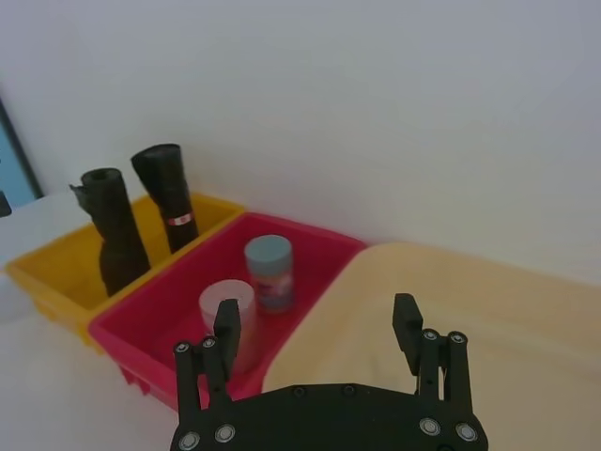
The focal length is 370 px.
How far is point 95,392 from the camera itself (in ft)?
1.162

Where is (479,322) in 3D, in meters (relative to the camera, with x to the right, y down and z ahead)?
(0.184, 0.098, 0.373)

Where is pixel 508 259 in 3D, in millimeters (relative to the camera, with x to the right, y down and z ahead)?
(202, 33, 353)

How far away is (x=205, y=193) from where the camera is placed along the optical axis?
55.4cm

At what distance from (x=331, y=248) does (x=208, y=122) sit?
0.741 ft

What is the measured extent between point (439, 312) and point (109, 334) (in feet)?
1.069

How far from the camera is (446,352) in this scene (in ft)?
0.472

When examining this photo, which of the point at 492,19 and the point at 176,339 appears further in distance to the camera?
the point at 176,339

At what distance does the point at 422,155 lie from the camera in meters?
0.350

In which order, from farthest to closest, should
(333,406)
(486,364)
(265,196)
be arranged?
1. (265,196)
2. (486,364)
3. (333,406)

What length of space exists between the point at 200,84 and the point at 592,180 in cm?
41.1

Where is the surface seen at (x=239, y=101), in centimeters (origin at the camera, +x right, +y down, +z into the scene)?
(-6.8, -14.6, 43.1)

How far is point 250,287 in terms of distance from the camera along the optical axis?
34.3cm

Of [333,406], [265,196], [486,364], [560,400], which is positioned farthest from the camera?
[265,196]

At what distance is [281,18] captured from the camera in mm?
357

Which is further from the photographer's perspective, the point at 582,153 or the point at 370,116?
the point at 370,116

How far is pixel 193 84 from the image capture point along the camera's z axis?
0.457m

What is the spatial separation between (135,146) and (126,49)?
0.488 ft

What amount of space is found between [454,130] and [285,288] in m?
0.230

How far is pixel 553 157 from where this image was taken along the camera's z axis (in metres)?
0.294

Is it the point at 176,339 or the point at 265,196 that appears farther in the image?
the point at 265,196

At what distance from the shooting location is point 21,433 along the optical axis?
327 mm

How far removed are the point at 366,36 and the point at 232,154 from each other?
0.227m
